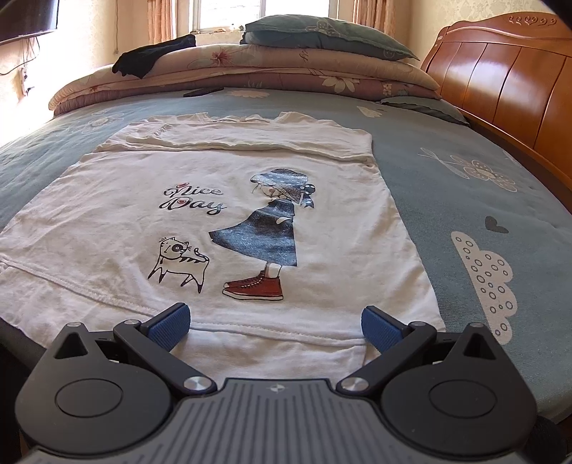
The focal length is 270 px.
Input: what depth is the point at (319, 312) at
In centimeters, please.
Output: around 16.3cm
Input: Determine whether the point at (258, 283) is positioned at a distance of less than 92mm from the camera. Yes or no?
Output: no
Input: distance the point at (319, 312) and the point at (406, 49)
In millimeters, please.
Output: around 1172mm
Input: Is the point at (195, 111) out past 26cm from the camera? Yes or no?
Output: yes
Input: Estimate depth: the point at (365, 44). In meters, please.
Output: around 0.783m
